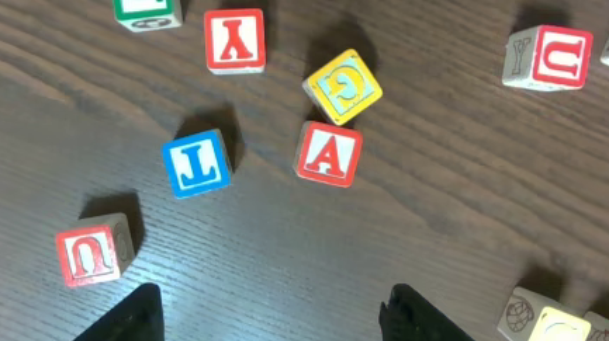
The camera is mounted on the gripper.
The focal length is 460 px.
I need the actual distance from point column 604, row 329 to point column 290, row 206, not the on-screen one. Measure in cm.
They're about 19.8 cm apart.
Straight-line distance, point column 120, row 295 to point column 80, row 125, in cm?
Looks like 10.4 cm.
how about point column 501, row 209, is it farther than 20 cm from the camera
Yes
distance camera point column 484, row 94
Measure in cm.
About 27.7 cm from the camera.
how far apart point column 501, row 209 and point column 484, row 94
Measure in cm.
Just about 7.1 cm.
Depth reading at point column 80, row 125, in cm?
Approximately 25.6 cm.
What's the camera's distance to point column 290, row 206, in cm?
27.4 cm, roughly.
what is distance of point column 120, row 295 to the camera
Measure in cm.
Somewhere near 27.0 cm.
